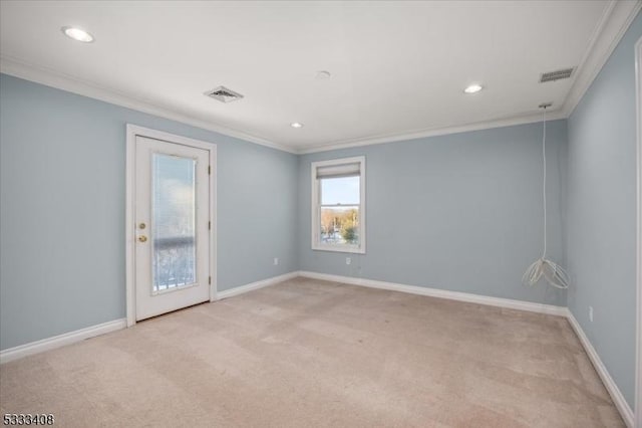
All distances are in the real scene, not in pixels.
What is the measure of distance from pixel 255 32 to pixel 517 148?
359cm

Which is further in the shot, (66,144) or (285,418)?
(66,144)

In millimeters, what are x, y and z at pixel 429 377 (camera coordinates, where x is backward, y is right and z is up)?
(-2225, 843, -1263)

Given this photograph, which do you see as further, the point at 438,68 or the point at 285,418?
the point at 438,68

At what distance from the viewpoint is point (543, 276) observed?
365cm

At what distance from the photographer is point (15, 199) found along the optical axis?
97.0 inches

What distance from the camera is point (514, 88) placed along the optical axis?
2.96 meters

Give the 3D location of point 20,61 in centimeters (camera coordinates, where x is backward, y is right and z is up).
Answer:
(-242, -253, 128)

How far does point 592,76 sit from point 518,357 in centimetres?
251

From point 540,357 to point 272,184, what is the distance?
4.24m

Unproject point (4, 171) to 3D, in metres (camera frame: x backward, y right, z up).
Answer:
(-2.41, -2.66, 0.36)

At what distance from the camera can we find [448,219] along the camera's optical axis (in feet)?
14.1

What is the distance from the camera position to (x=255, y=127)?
4316 mm

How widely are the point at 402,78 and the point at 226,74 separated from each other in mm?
1658

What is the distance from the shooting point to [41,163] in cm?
261

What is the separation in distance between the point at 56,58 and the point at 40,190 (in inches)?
45.2

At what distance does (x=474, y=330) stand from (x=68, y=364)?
3834mm

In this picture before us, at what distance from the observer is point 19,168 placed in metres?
2.49

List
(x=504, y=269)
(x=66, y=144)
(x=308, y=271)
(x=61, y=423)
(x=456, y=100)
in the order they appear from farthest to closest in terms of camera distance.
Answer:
(x=308, y=271), (x=504, y=269), (x=456, y=100), (x=66, y=144), (x=61, y=423)

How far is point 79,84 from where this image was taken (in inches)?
111

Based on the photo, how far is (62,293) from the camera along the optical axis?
8.96 ft

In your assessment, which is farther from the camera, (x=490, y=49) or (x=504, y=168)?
(x=504, y=168)

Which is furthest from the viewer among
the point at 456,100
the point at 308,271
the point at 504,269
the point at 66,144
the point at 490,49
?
the point at 308,271
